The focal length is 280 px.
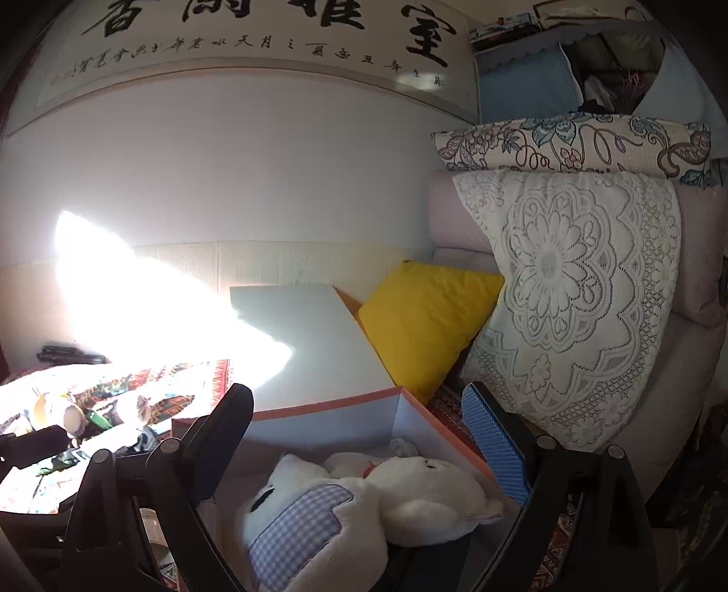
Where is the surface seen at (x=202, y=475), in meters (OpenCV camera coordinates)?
(-0.045, 0.049, 0.062)

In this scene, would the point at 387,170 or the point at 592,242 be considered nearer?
the point at 592,242

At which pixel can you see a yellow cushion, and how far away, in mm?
(422, 318), 662 mm

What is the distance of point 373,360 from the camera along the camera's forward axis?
64.4cm

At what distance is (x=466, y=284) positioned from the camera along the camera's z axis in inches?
25.73

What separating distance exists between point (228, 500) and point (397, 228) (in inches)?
34.99

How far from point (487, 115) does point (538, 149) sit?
2.015 ft

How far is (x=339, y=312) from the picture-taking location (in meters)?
0.773

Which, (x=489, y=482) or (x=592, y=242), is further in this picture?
(x=592, y=242)

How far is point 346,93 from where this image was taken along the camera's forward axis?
0.707 meters

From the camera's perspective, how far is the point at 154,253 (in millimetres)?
627

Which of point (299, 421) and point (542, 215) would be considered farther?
point (542, 215)

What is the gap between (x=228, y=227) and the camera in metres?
0.705

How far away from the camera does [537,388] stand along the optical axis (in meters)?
0.486

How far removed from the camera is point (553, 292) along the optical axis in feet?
1.497

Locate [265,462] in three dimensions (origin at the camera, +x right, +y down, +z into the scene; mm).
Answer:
(-138, 228, 355)

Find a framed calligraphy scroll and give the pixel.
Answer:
[272,41]

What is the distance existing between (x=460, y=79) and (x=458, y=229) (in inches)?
30.83

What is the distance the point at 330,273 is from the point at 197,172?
0.516 meters
